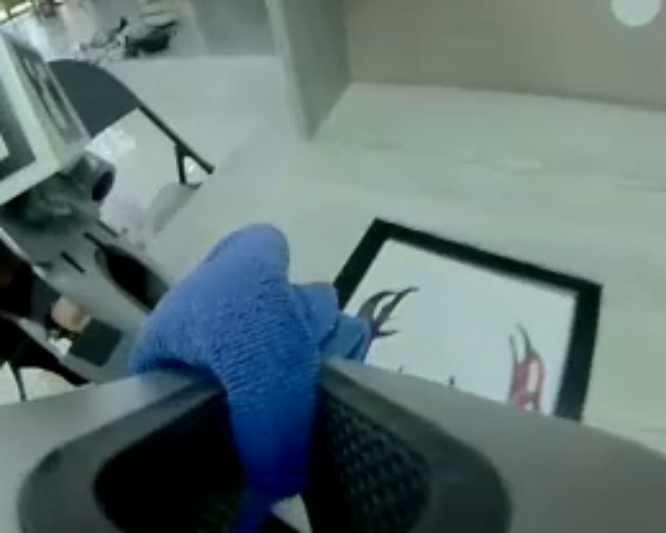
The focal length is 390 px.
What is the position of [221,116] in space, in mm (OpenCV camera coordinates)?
(-449, -594, 1425)

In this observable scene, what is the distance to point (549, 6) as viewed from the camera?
0.987ft

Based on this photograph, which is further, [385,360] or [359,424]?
[385,360]

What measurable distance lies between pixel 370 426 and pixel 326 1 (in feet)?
1.280

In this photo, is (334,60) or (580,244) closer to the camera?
(580,244)

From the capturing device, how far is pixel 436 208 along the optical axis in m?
0.298

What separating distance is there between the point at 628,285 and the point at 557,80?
24.6 centimetres

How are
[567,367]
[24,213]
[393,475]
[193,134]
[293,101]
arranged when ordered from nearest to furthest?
1. [393,475]
2. [24,213]
3. [567,367]
4. [293,101]
5. [193,134]

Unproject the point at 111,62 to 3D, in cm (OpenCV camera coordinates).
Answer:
(-143.5, -126.0, 198.3)

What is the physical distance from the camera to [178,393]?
87mm

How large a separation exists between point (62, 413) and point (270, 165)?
31.4 cm

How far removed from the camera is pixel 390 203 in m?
0.307

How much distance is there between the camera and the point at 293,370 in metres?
0.093

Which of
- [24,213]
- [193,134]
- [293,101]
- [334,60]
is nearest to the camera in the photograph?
[24,213]

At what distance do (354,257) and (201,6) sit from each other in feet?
10.740

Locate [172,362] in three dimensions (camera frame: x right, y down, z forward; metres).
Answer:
(-0.042, 0.027, 0.101)

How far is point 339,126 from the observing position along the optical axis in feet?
1.255

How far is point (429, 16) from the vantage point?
348mm

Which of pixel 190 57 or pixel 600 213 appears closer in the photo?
pixel 600 213

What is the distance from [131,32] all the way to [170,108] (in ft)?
3.556

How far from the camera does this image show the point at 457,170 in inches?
12.65

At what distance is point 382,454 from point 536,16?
1.348 ft

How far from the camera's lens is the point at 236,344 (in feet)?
0.303
